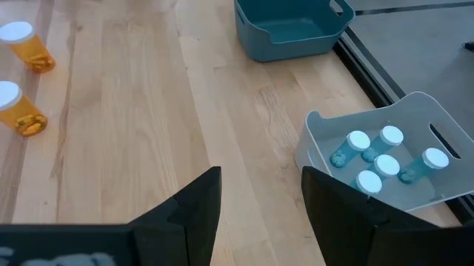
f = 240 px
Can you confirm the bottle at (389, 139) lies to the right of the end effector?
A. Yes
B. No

A.

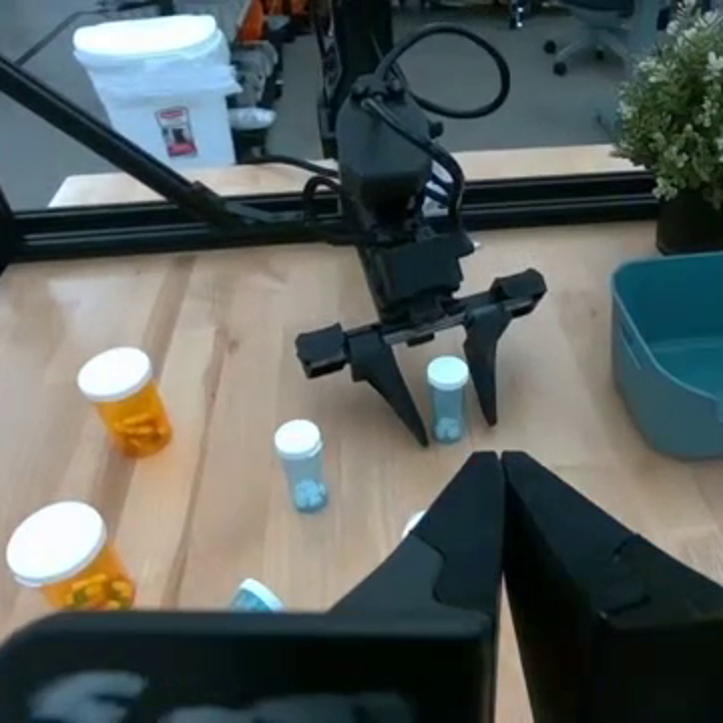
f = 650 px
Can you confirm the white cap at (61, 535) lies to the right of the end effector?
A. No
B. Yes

A.

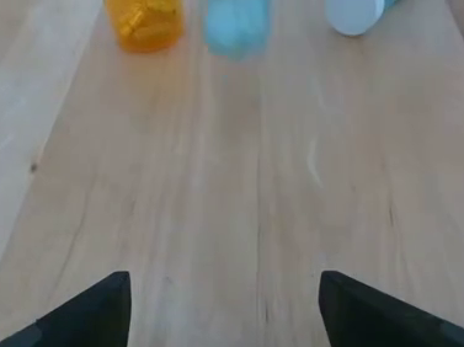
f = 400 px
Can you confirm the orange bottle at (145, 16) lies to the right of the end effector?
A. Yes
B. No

B.

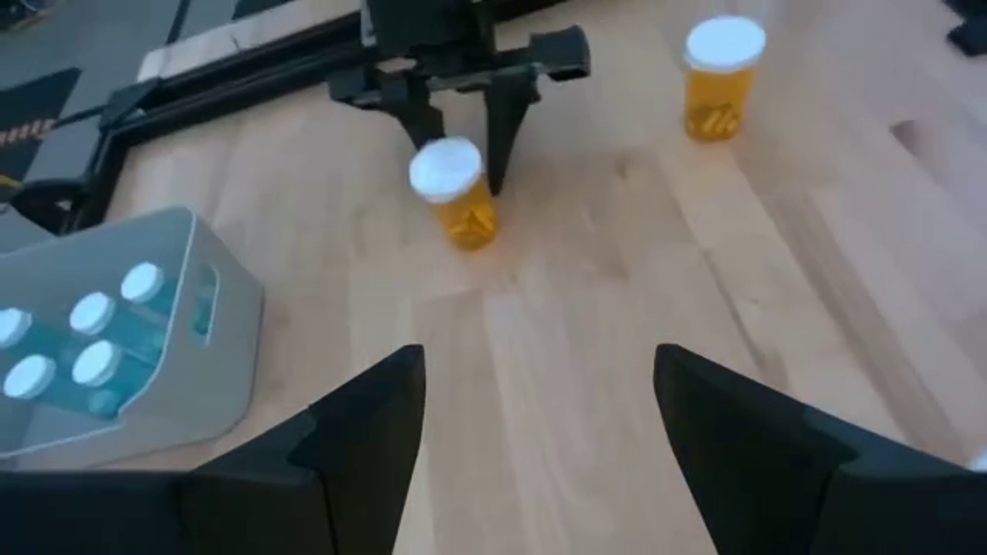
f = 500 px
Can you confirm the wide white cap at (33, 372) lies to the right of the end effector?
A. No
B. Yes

A.

